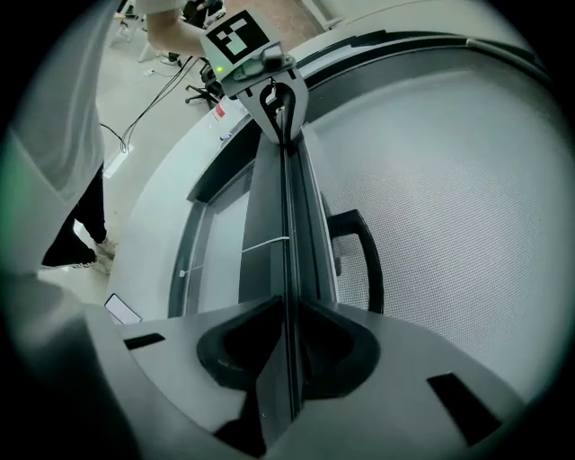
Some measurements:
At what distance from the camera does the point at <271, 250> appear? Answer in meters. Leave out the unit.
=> 0.137
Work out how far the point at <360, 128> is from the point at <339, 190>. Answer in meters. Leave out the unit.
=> 0.173
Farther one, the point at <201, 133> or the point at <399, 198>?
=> point at <201, 133>
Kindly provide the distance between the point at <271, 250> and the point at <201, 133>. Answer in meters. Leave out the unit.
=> 1.115
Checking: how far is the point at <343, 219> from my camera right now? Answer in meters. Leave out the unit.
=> 0.159
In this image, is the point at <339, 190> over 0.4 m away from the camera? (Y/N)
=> N.
